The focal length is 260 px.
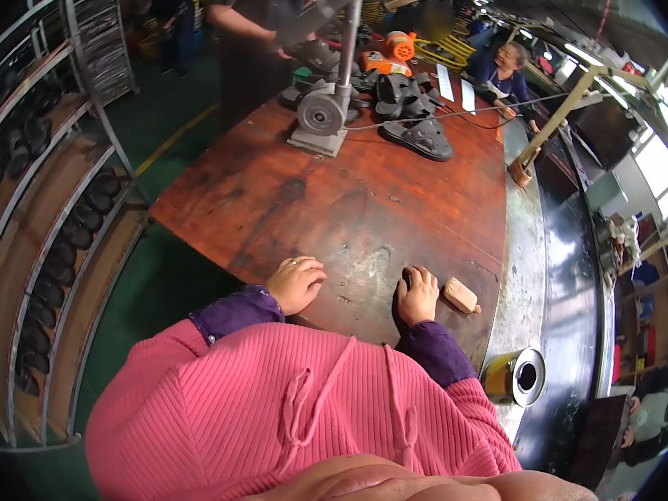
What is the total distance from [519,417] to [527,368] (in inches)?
8.06

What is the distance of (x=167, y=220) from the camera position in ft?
1.65

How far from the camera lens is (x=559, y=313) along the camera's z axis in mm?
664

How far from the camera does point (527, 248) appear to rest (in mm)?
702

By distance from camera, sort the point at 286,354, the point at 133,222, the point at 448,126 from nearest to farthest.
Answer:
1. the point at 286,354
2. the point at 448,126
3. the point at 133,222

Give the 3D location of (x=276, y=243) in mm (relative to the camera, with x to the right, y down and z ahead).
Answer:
(-124, -14, 546)

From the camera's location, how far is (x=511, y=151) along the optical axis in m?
0.94

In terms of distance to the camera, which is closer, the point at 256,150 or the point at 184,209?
the point at 184,209

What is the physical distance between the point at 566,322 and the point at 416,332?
778mm

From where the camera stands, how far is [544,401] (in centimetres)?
51.6

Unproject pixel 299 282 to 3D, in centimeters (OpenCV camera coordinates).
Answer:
(-6.2, 5.8, 46.3)

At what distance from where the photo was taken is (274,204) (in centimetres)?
58.3

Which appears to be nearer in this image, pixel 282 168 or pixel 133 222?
pixel 282 168

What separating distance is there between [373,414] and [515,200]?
3.094ft

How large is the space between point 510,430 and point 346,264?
64.0 cm

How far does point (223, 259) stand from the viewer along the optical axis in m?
0.50

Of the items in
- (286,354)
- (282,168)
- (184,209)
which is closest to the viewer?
(286,354)

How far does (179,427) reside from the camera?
0.13 metres

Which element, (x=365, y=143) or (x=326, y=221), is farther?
(x=365, y=143)

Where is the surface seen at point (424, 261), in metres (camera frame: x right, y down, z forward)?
(0.219, 0.026, 0.599)

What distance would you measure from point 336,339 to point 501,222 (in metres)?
0.71

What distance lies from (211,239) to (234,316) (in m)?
0.22

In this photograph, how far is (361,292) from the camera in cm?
54.0
